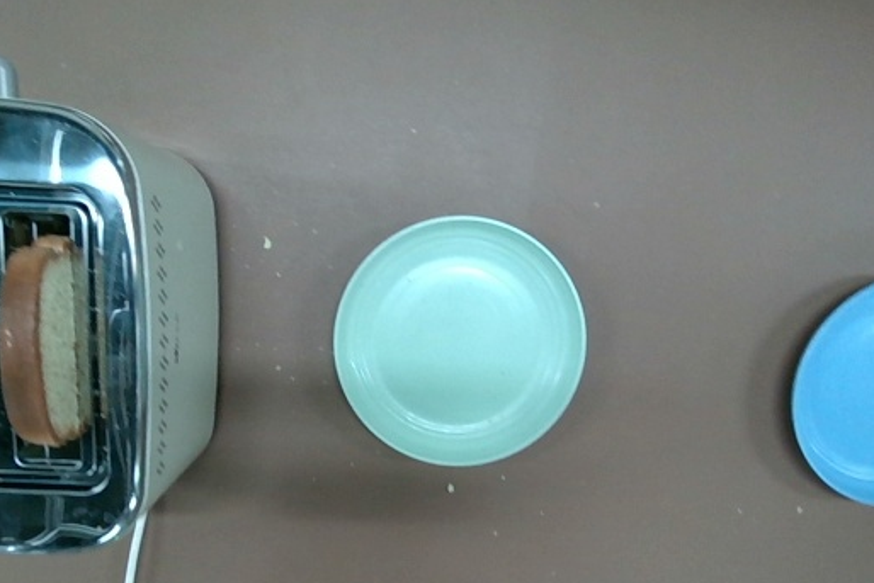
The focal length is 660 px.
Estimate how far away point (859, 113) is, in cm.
51.3
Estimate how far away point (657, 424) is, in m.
0.56
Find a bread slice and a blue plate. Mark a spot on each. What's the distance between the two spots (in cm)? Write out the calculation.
Bread slice: pixel (45, 288), depth ≈ 31.6 cm
Blue plate: pixel (871, 369), depth ≈ 54.6 cm
Difference in the image plane ≈ 56.4 cm
Depth difference = 54.6 - 31.6 = 23.0 cm
Total distance = √(difference in the image plane² + depth difference²) = √(56.4² + 23.0²) = 60.9 cm
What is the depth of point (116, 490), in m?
0.37
